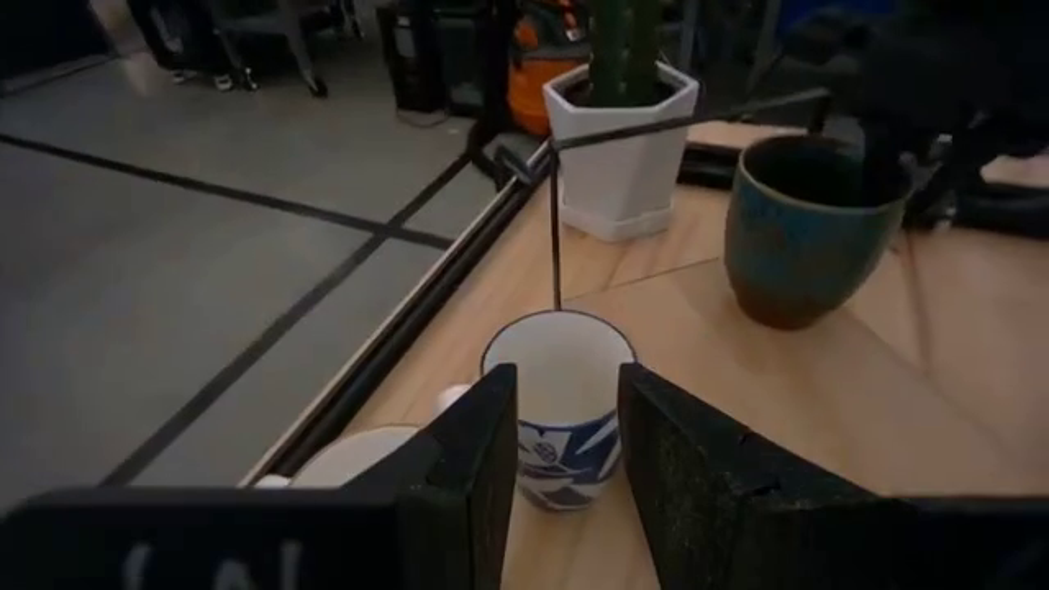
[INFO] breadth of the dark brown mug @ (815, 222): 0.101 metres
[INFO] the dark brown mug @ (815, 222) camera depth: 0.310 metres
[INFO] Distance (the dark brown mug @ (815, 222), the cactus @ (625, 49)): 0.240 metres
